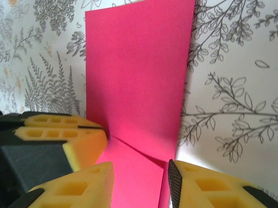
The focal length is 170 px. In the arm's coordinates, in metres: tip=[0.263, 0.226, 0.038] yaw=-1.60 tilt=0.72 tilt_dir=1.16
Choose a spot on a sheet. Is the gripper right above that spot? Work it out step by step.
Sheet: at (139, 73)
Going straight down, the gripper lands at: (166, 151)
Error right in the image ~ -0.021 m
Error up in the image ~ 0.050 m
Image right, in the arm's axes = (cos(yaw), sin(yaw)) = (cos(-1.60), sin(-1.60)) = (-0.029, -1.000)
Image up, in the arm's axes = (-sin(yaw), cos(yaw)) = (1.000, -0.029)
Move = error right * image right + error up * image up = -0.021 * (-0.029, -1.000) + 0.050 * (1.000, -0.029) = (0.051, 0.020) m
Target = tip + move = (0.263, 0.226) + (0.051, 0.020) = (0.314, 0.246) m
Distance to move = sqrt(0.051**2 + 0.020**2) = 0.055 m
Lined up (within 0.02 m)? 0.055 >= 0.02, so no
